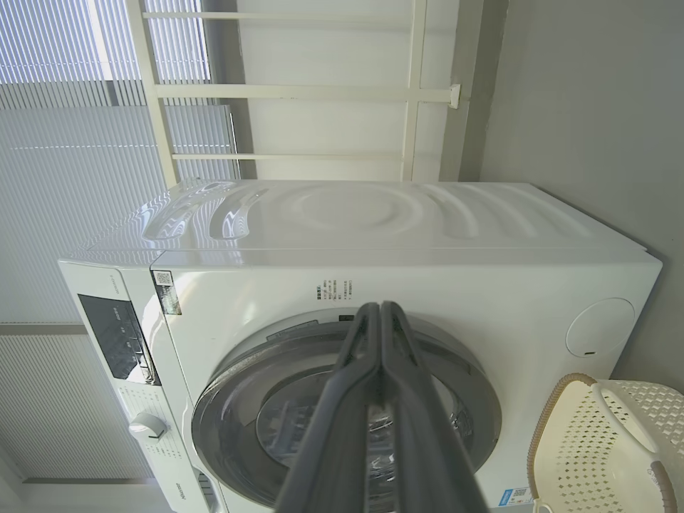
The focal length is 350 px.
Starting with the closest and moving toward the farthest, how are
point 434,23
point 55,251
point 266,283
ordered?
point 266,283
point 434,23
point 55,251

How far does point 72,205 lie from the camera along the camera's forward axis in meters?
1.22

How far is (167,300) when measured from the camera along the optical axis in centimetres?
40.0

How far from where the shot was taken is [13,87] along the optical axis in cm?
107.2

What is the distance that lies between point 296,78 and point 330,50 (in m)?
0.12

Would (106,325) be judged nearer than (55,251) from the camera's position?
Yes

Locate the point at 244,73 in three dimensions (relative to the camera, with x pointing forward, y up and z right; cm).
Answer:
(100.5, 52.2, -27.5)

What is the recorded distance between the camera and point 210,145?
3.581 ft

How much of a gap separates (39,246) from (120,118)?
0.57 m

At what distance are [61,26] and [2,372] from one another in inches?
56.80

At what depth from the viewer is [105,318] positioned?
0.41 metres

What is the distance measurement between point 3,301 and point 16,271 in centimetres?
16.2

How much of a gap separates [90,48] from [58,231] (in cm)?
61.5

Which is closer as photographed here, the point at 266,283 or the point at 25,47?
the point at 266,283

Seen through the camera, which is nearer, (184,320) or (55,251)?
(184,320)

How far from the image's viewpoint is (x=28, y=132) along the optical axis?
112.5 centimetres

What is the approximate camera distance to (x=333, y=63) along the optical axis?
999 mm

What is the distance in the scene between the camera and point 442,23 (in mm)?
962

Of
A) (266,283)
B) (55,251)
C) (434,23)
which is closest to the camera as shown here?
(266,283)

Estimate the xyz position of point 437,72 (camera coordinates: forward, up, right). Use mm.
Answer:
(1016, 550, 281)

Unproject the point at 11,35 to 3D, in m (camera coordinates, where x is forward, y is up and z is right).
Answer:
(1.016, 0.639, -0.955)

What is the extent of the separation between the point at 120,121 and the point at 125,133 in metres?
0.04

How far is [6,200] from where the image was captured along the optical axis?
1213 mm
